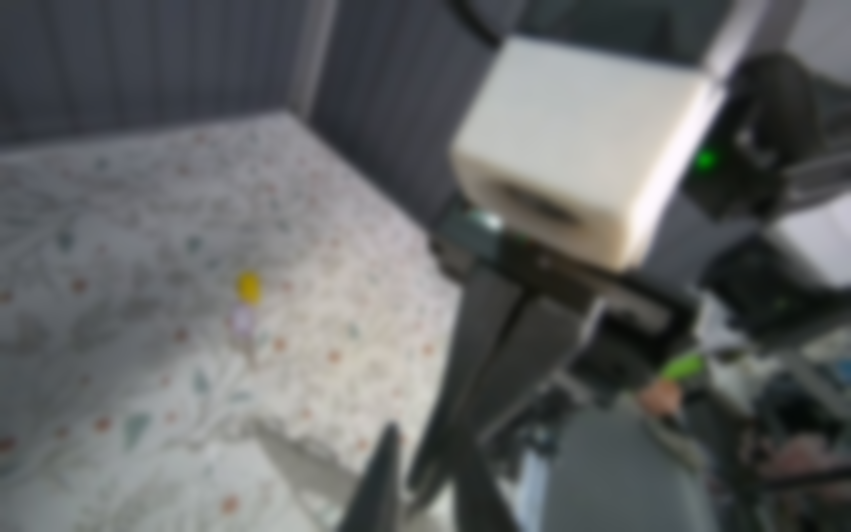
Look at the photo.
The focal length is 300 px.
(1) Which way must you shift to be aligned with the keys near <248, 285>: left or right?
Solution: Left.
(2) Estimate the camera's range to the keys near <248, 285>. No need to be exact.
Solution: About 42 centimeters.
